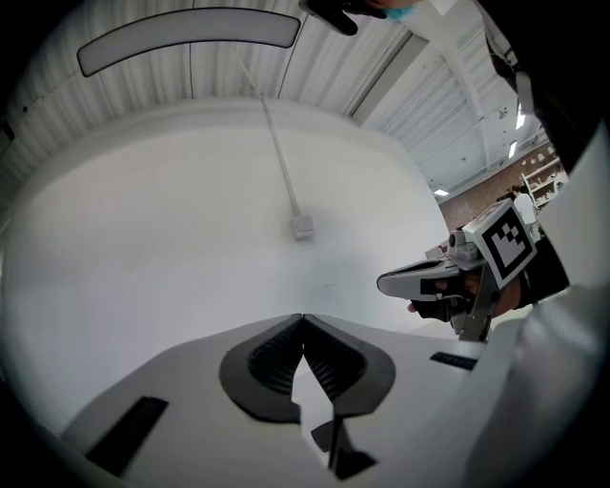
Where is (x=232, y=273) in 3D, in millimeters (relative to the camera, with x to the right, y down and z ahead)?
(-246, 96, 471)

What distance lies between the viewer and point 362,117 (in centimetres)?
110.3

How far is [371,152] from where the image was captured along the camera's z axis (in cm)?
105.6

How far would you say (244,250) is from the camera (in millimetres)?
507

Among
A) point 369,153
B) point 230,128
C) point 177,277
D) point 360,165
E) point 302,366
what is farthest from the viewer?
point 369,153

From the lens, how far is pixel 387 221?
840 millimetres

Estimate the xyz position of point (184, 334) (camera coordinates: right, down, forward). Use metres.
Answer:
(-0.395, 0.296, 0.356)

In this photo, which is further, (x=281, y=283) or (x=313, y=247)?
(x=313, y=247)

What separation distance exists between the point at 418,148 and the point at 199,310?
321.3 centimetres

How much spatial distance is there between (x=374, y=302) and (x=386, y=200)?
696mm

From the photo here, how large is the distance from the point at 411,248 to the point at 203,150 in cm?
137.8

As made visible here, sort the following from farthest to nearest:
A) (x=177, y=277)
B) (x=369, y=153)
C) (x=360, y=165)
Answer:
(x=369, y=153)
(x=360, y=165)
(x=177, y=277)

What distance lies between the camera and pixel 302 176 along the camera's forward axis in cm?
69.5

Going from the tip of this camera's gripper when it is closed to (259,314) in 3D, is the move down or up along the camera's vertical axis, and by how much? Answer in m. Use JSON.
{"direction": "down", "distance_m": 0.184}

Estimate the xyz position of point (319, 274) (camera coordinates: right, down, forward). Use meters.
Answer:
(0.070, 0.120, 0.581)

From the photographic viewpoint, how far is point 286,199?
62.5 centimetres

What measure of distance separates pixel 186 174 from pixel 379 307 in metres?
1.10

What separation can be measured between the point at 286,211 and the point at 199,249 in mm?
373

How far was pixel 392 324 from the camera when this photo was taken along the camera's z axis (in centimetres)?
64.3

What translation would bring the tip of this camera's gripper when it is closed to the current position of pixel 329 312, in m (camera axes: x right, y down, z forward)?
(0.100, 0.217, 0.440)

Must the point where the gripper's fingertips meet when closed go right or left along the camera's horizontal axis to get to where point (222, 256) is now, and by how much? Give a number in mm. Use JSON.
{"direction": "left", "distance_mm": 292}

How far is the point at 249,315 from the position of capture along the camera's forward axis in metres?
0.45

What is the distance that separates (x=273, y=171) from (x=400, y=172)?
128.2 cm

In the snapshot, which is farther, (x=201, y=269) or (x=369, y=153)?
(x=369, y=153)

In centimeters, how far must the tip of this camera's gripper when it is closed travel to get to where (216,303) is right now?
45.5

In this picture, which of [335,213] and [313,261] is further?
[335,213]

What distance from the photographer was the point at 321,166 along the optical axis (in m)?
0.77
